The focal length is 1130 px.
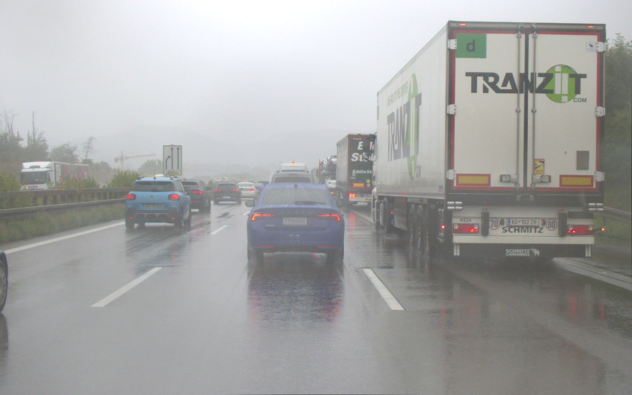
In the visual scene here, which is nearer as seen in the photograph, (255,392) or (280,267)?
(255,392)

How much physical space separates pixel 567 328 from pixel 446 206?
21.5ft

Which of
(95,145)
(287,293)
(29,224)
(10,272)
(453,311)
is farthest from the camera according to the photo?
(95,145)

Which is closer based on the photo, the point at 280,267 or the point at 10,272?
the point at 10,272

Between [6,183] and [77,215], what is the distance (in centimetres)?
605

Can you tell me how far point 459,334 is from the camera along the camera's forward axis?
18.0 m

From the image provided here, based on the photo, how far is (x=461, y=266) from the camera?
18023mm

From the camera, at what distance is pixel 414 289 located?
18.0 m

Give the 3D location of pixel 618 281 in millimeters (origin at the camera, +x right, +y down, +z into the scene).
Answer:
(4838, 1390, 17928)

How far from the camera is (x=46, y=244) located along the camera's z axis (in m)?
25.7

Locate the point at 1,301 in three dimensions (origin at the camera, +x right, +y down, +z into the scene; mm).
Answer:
(-3415, 1168, 12331)

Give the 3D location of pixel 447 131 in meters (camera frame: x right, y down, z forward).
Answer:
(2.14, -0.99, 18.08)

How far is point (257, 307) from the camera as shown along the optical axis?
19219mm

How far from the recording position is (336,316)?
19.3 m

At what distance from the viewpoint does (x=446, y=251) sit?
1809 cm

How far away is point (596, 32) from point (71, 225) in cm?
1904

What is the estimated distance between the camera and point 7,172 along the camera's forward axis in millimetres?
28213

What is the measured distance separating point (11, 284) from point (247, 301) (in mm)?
7182

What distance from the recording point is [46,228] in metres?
29.8

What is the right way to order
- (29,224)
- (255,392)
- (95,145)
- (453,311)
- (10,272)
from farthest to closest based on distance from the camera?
(95,145) → (29,224) → (453,311) → (10,272) → (255,392)

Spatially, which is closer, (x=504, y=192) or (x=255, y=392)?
(x=255, y=392)

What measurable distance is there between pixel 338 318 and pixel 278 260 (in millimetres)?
1431

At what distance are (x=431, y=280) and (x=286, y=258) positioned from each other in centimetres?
262
